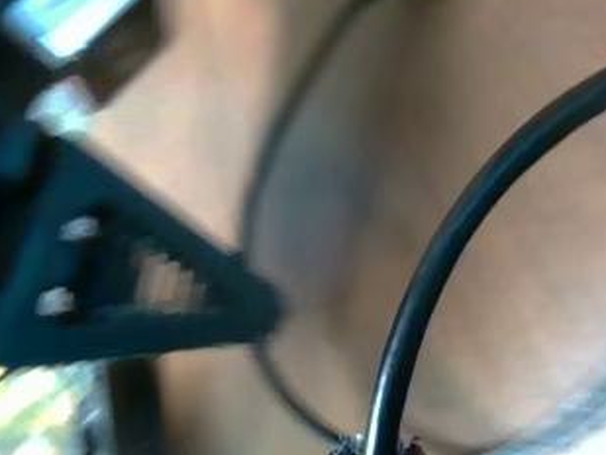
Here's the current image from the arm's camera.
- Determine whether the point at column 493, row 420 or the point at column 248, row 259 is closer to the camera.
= point at column 493, row 420
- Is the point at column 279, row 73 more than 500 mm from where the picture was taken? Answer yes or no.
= no
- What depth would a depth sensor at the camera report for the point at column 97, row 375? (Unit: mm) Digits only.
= 345
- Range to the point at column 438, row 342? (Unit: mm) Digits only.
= 159
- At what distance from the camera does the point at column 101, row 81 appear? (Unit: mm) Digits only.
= 219
